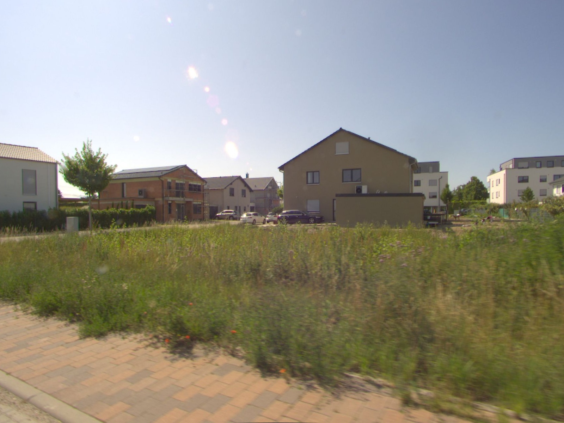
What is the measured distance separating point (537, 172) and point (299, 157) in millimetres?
65851

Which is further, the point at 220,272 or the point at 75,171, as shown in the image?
the point at 75,171

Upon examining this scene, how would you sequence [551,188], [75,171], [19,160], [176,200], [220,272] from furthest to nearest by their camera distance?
[551,188]
[176,200]
[19,160]
[75,171]
[220,272]

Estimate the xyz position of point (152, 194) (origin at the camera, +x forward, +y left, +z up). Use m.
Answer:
(45.78, 17.21, 2.12)

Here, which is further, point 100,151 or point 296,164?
point 296,164

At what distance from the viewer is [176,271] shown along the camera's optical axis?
22.0 feet

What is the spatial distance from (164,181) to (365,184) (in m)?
26.3

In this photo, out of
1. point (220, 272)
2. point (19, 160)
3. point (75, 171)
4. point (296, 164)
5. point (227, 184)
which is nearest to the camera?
point (220, 272)

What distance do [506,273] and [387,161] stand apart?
29961 mm

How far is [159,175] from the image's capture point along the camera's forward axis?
44.8 metres

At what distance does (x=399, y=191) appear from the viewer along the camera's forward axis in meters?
33.1

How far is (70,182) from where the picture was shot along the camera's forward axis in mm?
22889

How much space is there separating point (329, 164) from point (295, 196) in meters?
4.92

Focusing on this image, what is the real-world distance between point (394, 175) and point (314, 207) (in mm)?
8558

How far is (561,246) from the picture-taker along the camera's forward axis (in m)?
4.91

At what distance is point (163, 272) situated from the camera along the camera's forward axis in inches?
273

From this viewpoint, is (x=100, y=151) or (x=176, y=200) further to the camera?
(x=176, y=200)

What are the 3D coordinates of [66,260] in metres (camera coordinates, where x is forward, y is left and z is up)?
(7.63, 4.80, -1.05)

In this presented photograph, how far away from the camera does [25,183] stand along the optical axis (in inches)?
1166

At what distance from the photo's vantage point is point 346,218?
2956cm

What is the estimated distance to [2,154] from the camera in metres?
28.4

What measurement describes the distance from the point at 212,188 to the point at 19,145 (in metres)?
29.9

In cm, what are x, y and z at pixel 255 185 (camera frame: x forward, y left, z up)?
(7608, 578, 538)
